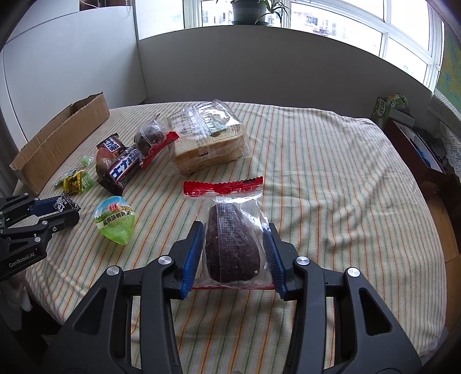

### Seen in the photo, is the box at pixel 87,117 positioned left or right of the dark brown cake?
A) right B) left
B

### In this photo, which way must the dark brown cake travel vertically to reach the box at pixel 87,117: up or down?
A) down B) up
B

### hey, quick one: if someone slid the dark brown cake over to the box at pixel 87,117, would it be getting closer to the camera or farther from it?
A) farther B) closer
A

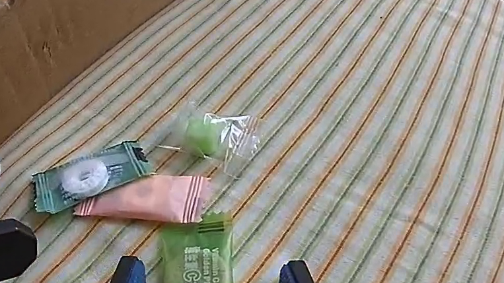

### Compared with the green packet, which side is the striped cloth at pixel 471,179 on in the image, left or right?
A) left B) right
B

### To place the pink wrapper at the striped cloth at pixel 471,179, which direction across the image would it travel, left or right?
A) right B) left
A

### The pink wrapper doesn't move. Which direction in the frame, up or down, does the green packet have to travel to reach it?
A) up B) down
A

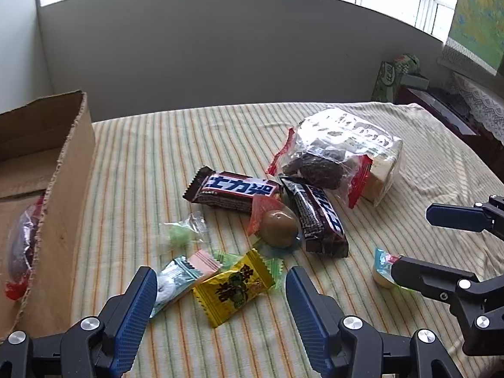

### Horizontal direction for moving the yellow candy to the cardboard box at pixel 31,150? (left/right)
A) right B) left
B

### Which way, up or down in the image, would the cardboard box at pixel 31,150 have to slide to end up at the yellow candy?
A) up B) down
B

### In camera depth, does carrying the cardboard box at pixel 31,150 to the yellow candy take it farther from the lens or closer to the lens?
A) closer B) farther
A

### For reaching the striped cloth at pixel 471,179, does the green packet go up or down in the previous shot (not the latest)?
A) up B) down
A

